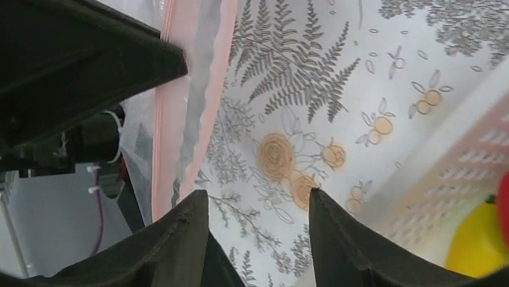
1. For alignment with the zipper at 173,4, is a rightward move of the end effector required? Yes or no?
no
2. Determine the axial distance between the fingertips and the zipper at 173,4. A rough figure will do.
7 centimetres.
